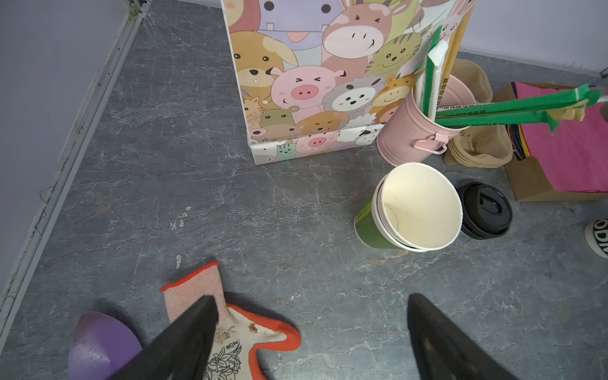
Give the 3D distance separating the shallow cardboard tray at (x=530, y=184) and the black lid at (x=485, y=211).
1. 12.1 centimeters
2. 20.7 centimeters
1. 12.1 centimeters

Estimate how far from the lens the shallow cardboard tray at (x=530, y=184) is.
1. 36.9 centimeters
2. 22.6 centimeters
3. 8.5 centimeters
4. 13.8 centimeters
1. 36.9 centimeters

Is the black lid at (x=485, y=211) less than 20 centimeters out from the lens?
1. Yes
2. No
2. No

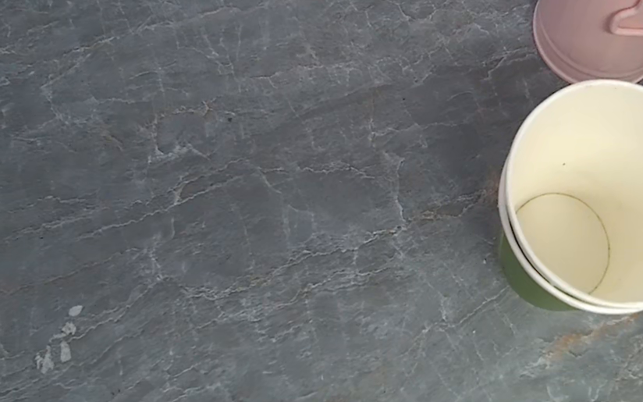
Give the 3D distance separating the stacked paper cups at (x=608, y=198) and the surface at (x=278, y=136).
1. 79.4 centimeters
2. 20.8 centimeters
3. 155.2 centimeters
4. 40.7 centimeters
2. 20.8 centimeters

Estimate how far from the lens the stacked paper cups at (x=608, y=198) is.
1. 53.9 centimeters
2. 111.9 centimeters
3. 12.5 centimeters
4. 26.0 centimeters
4. 26.0 centimeters

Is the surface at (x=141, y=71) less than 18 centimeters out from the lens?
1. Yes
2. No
2. No

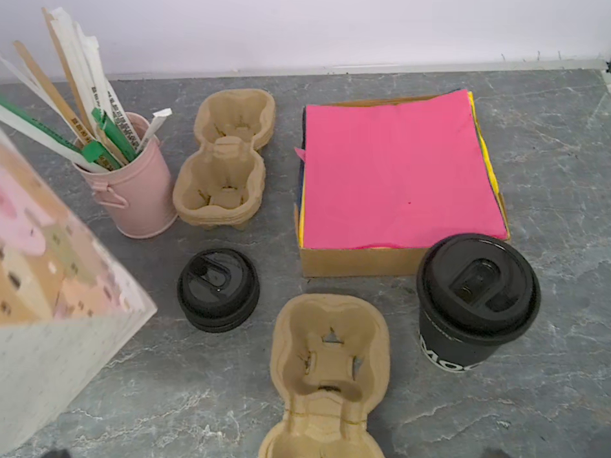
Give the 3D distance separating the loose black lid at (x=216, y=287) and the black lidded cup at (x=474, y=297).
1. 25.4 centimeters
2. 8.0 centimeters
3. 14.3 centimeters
1. 25.4 centimeters

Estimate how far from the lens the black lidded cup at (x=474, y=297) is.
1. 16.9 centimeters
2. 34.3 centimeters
2. 34.3 centimeters

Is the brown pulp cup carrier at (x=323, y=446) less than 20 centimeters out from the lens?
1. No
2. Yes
1. No

